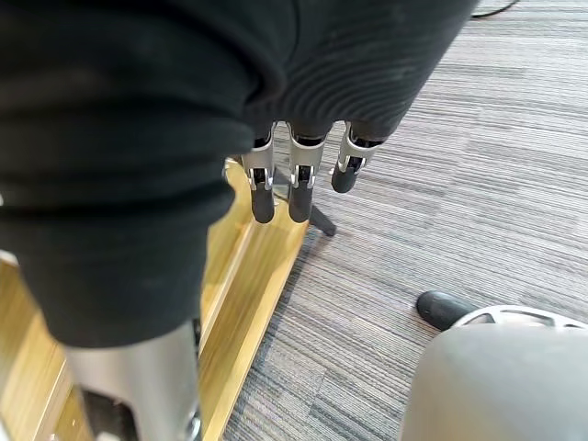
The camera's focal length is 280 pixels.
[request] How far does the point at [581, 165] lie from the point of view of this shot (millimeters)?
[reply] 453 mm.
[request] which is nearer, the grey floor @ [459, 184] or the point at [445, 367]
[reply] The point at [445, 367].
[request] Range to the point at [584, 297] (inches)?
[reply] 16.4 in.
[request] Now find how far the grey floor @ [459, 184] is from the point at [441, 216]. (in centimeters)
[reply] 7.0 cm.
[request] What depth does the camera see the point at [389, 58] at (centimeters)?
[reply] 6.4 cm.
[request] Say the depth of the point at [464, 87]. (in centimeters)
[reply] 56.4 cm.
